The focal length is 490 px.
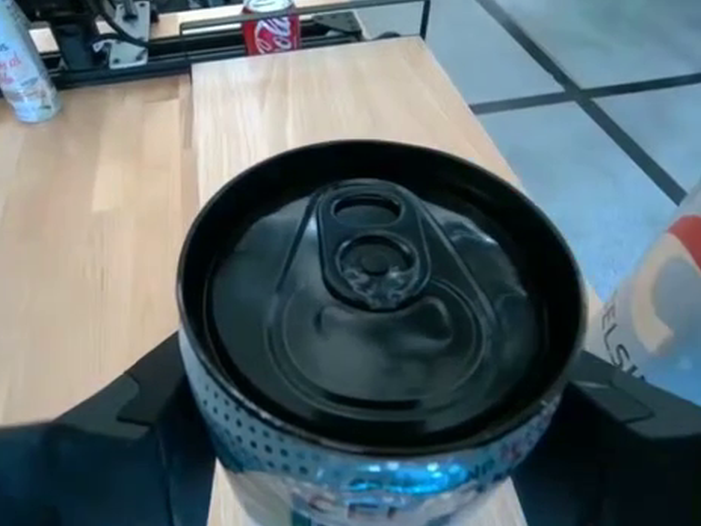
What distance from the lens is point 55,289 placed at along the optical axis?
0.423 meters

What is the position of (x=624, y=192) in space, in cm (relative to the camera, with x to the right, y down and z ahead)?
(91.6, -23.6, 174.1)

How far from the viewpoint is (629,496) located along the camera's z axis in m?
0.066

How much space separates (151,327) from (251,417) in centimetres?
37.6

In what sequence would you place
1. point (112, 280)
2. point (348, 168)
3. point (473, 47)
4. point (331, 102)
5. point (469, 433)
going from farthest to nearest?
point (473, 47) → point (112, 280) → point (331, 102) → point (348, 168) → point (469, 433)

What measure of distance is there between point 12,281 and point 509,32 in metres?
2.631

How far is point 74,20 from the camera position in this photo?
1.877 ft

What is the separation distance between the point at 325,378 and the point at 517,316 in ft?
0.104

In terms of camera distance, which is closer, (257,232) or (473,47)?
(257,232)

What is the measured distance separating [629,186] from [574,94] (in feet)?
1.946

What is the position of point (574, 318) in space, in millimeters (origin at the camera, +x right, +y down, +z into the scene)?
(32, 8, 73)

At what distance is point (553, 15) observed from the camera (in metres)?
2.637

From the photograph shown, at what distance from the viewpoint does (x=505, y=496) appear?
0.196m

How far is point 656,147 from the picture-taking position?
1929 millimetres

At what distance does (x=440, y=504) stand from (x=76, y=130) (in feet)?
2.109

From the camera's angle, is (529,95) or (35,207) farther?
(529,95)

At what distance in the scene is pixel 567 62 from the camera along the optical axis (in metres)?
2.326

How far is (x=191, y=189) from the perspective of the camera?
511 millimetres

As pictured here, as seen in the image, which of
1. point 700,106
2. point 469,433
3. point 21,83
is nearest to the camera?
point 469,433

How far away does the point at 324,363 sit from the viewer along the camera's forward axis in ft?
0.230

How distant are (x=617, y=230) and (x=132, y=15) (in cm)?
150.1

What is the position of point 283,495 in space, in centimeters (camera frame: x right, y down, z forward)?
(-1.0, 3.4, 7.1)

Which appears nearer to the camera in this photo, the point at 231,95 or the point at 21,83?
the point at 231,95
